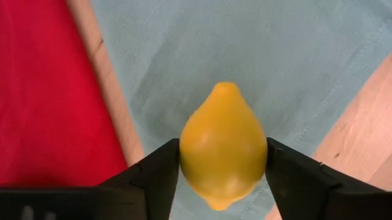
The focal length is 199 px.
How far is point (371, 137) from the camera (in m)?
0.119
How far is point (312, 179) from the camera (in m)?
0.062
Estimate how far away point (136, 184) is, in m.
0.057
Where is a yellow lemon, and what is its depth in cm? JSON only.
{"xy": [223, 122], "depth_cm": 8.6}
